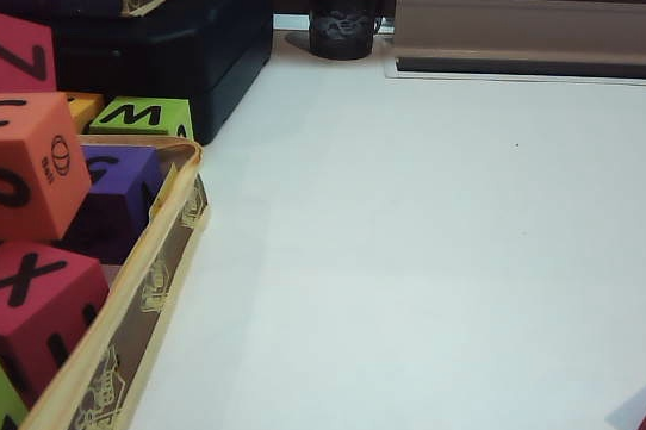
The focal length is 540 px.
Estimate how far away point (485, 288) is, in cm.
31.1
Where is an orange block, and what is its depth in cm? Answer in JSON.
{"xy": [12, 168], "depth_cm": 22.8}
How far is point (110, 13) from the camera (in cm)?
39.4
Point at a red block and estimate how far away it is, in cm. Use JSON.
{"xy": [23, 305], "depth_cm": 21.4}
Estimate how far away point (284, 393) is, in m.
0.250
